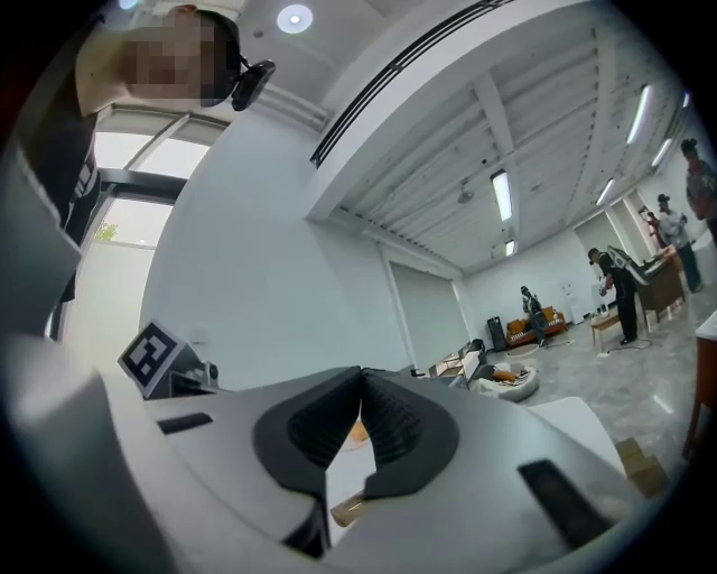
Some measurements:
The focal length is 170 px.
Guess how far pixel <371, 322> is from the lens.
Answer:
169.9cm
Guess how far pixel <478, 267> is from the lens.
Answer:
493.9cm
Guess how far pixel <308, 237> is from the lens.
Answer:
160.3cm
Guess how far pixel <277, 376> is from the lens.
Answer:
94.0cm
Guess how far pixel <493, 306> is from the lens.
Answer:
449.9cm
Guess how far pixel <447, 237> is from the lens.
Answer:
305.0cm
